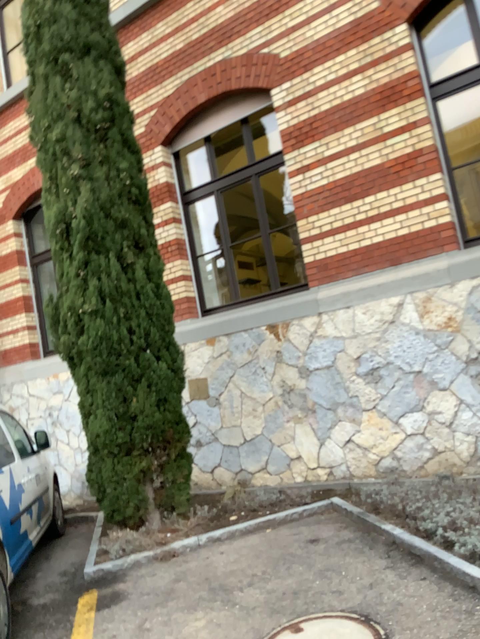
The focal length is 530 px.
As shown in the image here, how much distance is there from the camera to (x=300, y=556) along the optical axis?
3.96 m

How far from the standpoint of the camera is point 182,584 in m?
3.89

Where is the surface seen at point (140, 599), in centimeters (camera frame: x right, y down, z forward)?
(-71, 207, 380)

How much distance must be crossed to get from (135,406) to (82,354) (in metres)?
0.70

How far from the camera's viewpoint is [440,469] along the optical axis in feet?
14.6

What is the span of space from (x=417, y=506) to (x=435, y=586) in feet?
2.47

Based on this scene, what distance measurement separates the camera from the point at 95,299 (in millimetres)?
4977

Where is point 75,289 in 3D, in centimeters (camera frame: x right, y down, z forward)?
(-155, -22, 498)

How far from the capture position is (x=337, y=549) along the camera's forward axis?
155 inches

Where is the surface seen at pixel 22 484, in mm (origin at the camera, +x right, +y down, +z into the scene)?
(-1893, 1505, 4598)

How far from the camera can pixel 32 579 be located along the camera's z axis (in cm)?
444

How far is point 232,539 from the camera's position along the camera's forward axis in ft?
15.3

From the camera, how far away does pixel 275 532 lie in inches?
183

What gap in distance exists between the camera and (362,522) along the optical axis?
172 inches
